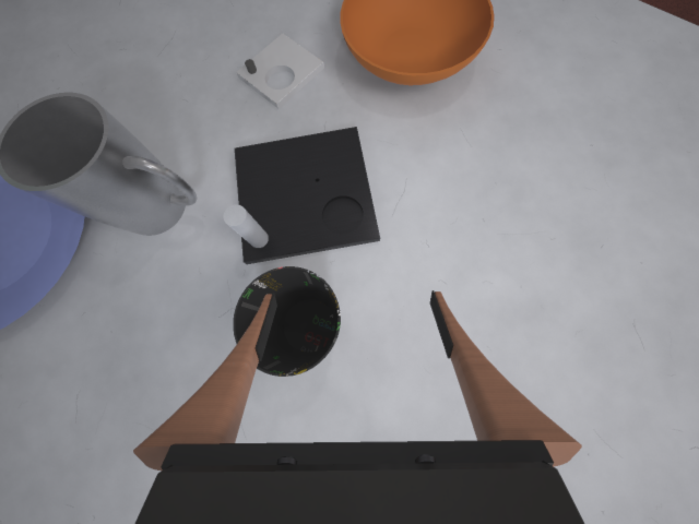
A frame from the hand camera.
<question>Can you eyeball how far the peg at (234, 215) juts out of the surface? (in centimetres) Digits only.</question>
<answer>6.1</answer>
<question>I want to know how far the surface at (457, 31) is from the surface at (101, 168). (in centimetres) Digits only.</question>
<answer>41.2</answer>
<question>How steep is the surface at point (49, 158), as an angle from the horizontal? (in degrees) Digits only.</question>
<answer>89</answer>
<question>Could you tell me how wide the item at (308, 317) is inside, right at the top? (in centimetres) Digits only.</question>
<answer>7.1</answer>
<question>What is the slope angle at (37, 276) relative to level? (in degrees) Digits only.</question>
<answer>15</answer>
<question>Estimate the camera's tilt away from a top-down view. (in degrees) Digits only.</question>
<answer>15</answer>
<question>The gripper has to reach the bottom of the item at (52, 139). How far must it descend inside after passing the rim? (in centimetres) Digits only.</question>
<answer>11.2</answer>
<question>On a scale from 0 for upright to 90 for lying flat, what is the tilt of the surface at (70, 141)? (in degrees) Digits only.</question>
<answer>2</answer>
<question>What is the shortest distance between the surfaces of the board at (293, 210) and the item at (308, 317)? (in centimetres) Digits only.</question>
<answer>4.6</answer>
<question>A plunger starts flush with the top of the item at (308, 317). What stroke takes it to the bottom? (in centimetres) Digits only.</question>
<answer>9.0</answer>
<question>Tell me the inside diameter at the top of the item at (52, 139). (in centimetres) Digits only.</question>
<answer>7.9</answer>
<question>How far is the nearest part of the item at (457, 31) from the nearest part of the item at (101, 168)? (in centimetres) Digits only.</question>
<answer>22.4</answer>
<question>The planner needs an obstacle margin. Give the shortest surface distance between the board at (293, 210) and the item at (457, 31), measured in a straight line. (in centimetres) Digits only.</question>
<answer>5.8</answer>
